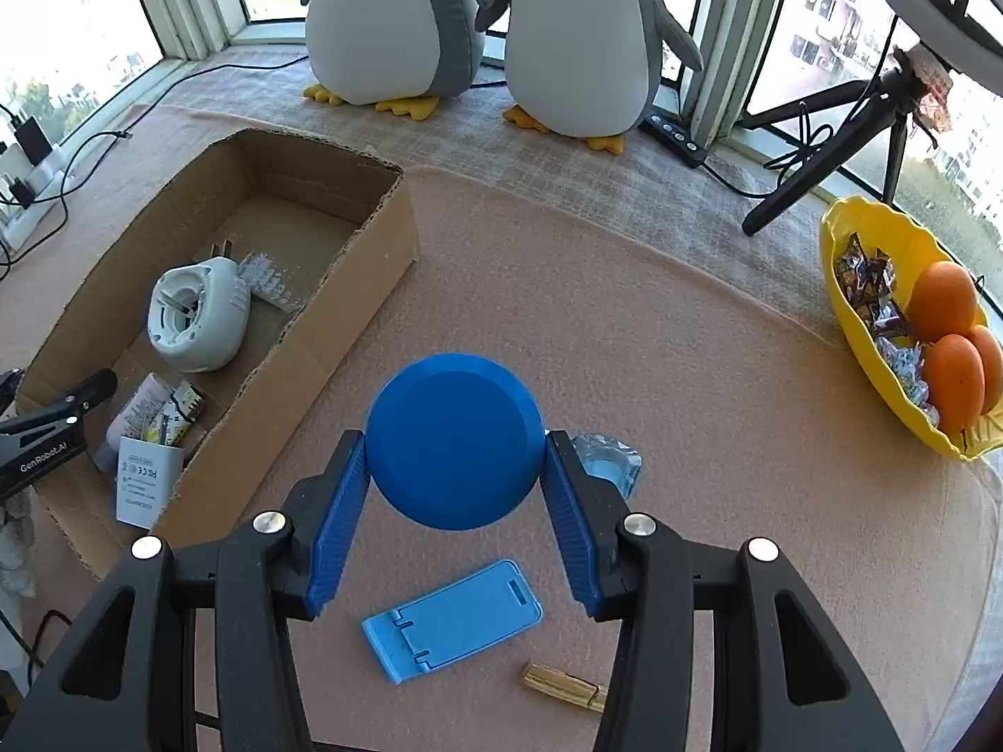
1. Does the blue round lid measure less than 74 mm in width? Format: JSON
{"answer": true}
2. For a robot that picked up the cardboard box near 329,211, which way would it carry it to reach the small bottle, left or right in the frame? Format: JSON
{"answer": "right"}
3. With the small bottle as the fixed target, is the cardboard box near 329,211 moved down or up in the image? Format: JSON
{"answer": "down"}
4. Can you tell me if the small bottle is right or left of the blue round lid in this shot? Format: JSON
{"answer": "right"}
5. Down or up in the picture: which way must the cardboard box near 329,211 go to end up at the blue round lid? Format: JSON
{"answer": "down"}
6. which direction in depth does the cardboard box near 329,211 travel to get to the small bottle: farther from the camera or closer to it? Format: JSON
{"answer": "closer"}
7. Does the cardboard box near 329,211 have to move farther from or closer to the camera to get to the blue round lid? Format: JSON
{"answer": "closer"}
